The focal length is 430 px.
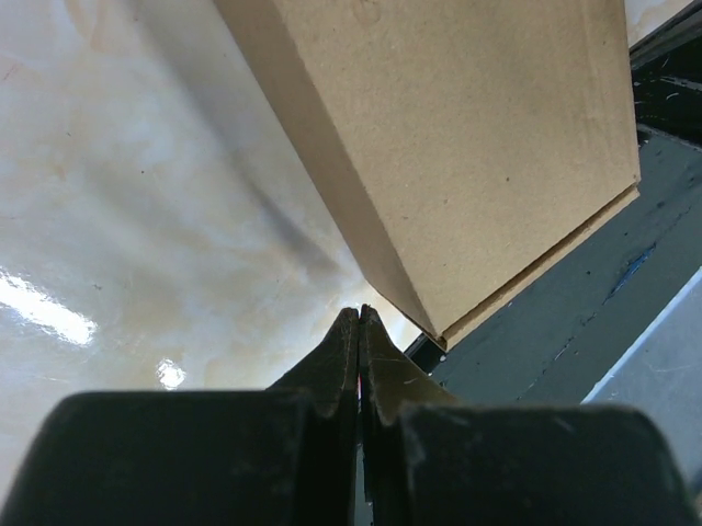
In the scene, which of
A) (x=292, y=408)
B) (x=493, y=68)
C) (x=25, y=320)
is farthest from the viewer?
(x=25, y=320)

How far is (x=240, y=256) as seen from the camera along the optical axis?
150 mm

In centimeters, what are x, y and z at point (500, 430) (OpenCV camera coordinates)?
(1.1, 1.3, 3.2)

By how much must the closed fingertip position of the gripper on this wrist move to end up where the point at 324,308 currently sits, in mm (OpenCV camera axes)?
(-14, -1, 22)

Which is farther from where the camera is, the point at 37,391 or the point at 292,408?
the point at 37,391

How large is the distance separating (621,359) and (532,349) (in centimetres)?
8.5

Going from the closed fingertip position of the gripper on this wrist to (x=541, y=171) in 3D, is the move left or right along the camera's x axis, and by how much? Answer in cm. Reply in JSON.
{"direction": "right", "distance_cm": 5.3}

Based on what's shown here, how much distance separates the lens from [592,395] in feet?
0.883

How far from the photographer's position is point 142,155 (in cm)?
12.6

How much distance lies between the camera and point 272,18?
85mm

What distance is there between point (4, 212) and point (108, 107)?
0.132 ft

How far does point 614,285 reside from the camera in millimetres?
244

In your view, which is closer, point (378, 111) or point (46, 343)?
point (378, 111)

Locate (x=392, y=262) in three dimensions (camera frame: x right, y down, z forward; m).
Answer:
(0.010, 0.000, 0.124)

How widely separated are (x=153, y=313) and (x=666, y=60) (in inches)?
7.69

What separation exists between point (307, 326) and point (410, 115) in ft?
0.322

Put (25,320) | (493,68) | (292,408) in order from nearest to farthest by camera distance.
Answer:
(292,408) < (493,68) < (25,320)

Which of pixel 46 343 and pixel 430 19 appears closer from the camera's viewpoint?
pixel 430 19

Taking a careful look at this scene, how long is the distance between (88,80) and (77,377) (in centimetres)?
9.3

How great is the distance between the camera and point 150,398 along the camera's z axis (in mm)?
34

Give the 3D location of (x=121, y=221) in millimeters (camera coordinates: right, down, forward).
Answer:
(-72, -13, 129)

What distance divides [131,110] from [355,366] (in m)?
0.096

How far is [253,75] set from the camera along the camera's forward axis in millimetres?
131

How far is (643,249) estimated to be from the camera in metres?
0.244

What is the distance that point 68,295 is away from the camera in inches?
5.13

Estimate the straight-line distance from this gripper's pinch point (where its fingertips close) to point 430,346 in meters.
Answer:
0.070

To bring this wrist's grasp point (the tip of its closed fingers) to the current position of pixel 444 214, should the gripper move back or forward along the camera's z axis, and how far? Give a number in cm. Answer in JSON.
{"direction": "back", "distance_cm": 3.4}
